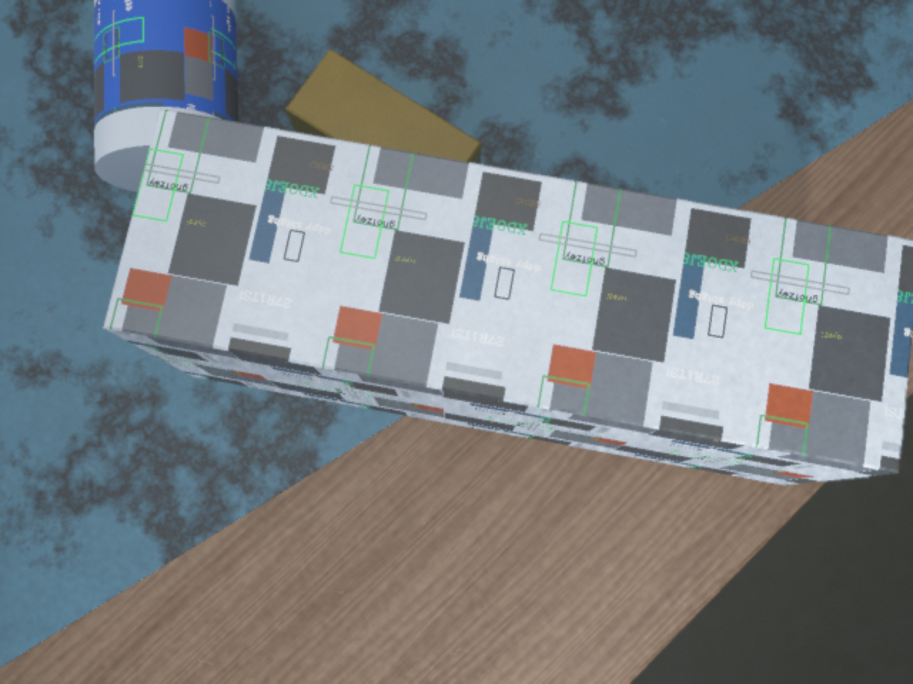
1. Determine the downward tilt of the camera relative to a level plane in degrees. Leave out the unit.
79
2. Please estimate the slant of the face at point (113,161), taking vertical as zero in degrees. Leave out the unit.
0
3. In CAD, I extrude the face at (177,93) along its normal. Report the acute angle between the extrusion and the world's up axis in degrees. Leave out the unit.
24
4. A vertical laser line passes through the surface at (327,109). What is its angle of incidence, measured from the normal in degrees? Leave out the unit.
0
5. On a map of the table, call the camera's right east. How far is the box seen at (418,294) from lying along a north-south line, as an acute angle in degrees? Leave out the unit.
80
